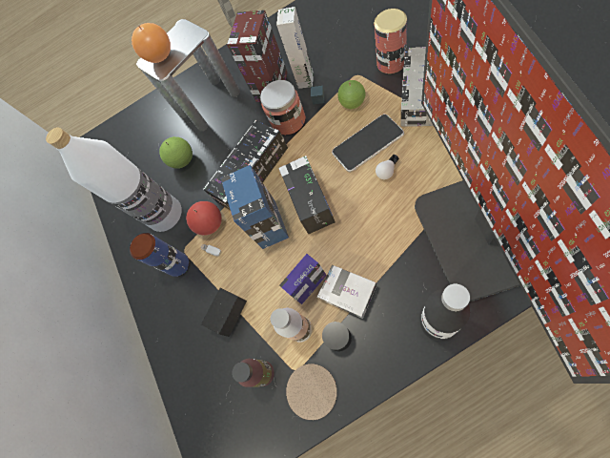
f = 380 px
Query: distance from camera to the point at x=294, y=117 in centimeters? Return JSON.
Result: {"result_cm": 83.4}
Query: distance from camera to the point at x=149, y=163 in centimeters? Return JSON.
Result: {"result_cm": 94.7}
Query: distance from camera to the point at x=335, y=291 in centimeters? Return JSON.
Result: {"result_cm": 69.2}
Query: distance from camera to the box at x=303, y=279 in centimeters? Return JSON.
Result: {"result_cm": 65.2}
Query: distance from camera to the bottle at x=291, y=324 in centimeters? Return JSON.
Result: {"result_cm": 59.9}
Query: distance from camera to the point at x=262, y=238 in centimeters? Return JSON.
Result: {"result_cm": 74.1}
Query: How far is the point at x=262, y=200 from where the picture was taken in centimeters? Return JSON.
Result: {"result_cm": 65.0}
